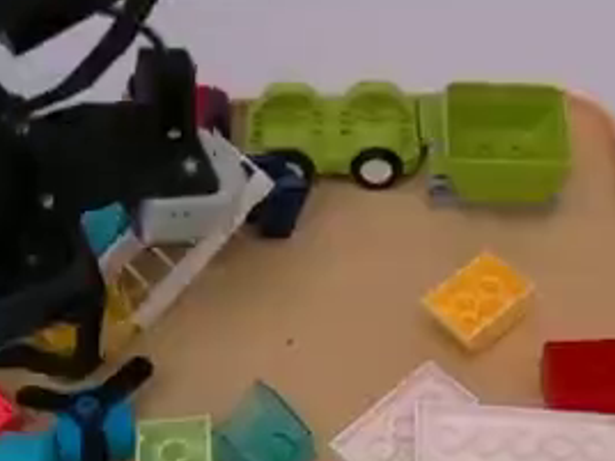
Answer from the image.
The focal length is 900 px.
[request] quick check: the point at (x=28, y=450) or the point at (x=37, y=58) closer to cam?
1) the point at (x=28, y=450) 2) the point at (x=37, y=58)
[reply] 1)
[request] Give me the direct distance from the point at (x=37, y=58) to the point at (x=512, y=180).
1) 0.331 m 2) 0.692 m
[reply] 1)
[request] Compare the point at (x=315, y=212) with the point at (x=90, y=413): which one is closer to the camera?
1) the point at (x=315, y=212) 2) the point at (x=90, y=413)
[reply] 2)
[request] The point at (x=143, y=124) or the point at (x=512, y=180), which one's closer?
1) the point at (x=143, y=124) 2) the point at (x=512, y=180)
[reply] 1)
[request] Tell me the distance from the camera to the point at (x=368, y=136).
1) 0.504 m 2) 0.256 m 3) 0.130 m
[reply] 1)
